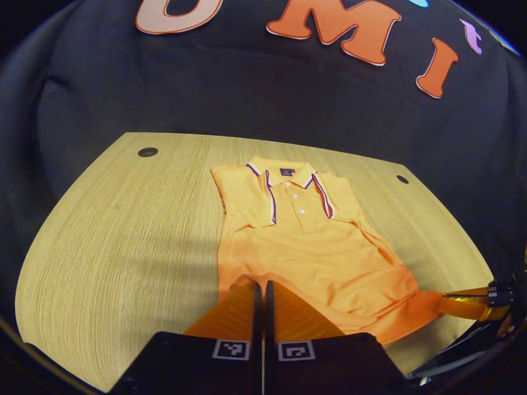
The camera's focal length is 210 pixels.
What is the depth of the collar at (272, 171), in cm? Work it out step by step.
True size ≈ 16.0 cm
Edge pixels: (250, 169), (313, 177)
Size in the image = √((313 - 250)² + (177 - 169)²) = 64 px
Distance = focal length × true size / size in the image = 210 × 16.0 / 64 = 52.5 cm
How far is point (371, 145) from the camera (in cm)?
70.4
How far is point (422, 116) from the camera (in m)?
0.565
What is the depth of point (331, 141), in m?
0.685
